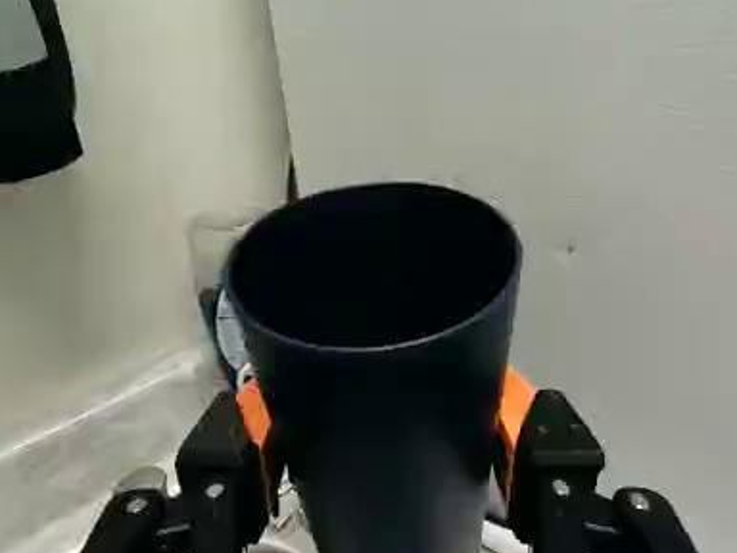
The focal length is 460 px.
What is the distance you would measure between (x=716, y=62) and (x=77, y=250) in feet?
1.490

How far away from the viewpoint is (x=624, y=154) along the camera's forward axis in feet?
0.718

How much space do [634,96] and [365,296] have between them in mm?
158

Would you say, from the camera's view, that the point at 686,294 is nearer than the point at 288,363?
No

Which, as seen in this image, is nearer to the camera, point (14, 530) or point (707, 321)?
point (707, 321)

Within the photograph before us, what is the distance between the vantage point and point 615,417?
26.8cm

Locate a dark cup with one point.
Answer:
(394, 463)

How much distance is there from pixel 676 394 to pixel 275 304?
221 mm

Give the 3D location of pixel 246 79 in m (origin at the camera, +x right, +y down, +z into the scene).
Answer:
(-0.117, -0.190, 0.453)

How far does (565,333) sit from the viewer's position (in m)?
0.276

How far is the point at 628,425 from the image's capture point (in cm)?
26.3

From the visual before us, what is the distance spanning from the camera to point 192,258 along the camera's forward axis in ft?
1.495

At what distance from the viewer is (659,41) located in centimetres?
19.4

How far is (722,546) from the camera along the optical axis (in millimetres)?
242

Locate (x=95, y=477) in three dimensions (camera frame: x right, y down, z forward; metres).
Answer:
(-0.259, 0.191, 0.437)

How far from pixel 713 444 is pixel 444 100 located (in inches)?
9.66

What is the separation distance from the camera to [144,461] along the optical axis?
1.529 feet

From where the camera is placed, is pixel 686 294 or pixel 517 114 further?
pixel 517 114
